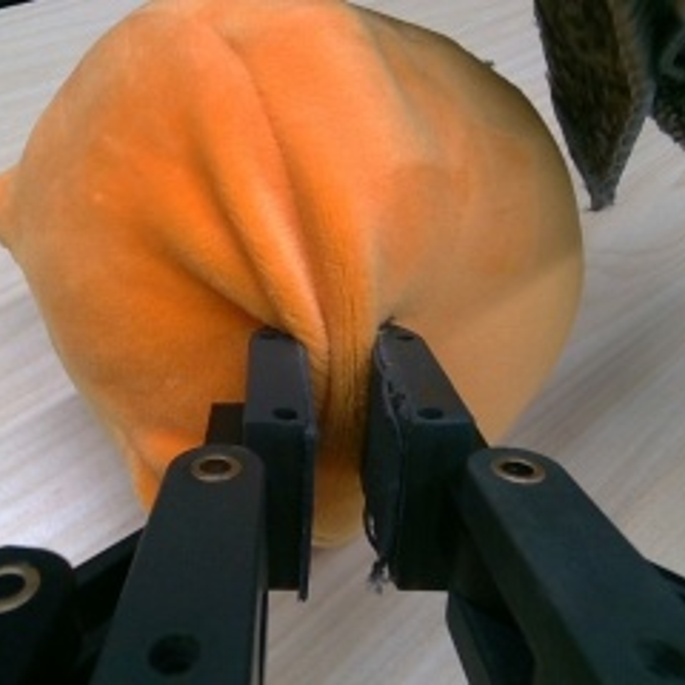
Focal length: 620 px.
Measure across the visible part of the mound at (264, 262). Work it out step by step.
Real span ~ 10.7 cm
Endpoints: (70, 372), (534, 112)
Apparent span = sqrt((534 - 70)**2 + (372 - 112)**2) = 532 px
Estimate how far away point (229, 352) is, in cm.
10.5
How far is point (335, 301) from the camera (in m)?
0.094
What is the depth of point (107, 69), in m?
0.102
